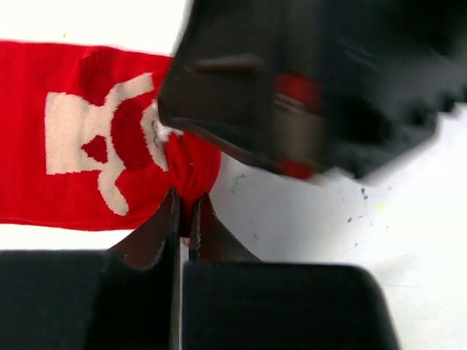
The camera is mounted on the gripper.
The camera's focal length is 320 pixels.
Prompt: how far till the fingertips are even with the red fabric sock @ (53,144)
(Unit: cm)
Response: 0.9 centimeters

Prompt: Should the hand be moved left or right to match up with the red fabric sock @ (53,144)?
Response: left

